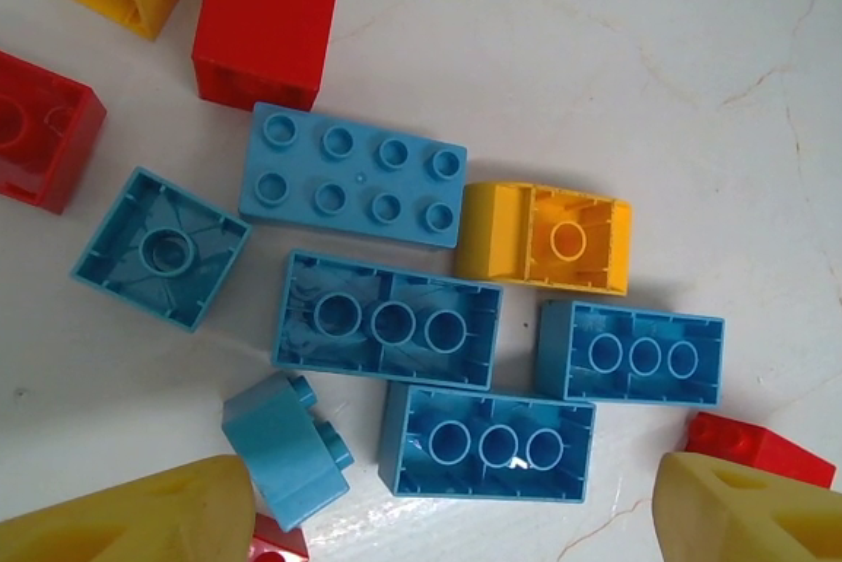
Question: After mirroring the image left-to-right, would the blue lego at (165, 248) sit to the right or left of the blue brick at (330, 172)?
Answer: right

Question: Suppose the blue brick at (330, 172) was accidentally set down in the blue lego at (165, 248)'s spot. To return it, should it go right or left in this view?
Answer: right

